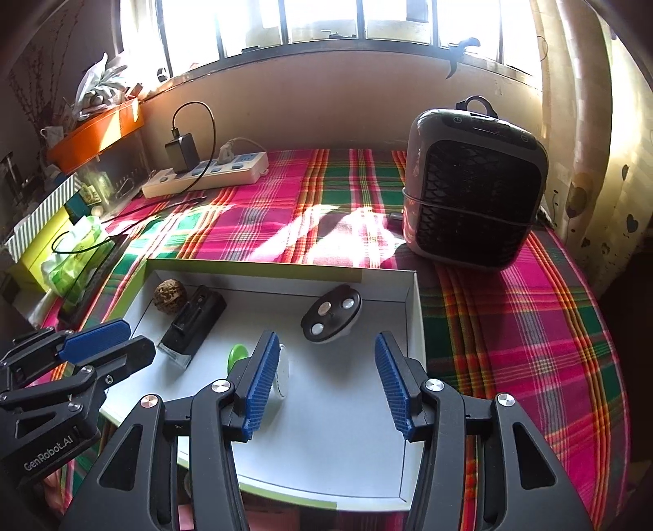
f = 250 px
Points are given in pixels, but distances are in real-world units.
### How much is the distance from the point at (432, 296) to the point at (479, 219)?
0.073 meters

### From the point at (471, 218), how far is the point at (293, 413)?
0.185 meters

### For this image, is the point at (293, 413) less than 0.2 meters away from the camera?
yep

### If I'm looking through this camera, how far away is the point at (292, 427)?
0.132 meters

